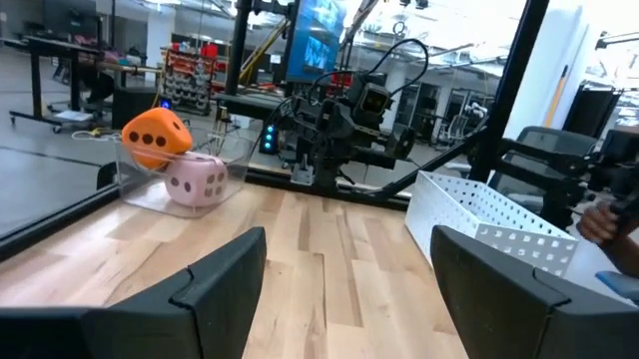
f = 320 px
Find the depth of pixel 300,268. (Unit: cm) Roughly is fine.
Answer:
That's 46 centimeters.
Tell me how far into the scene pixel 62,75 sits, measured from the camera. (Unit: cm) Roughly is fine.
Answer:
Roughly 391 centimeters from the viewpoint.
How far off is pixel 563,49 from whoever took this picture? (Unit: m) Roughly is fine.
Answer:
Approximately 3.80 meters.
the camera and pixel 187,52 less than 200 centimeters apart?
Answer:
No
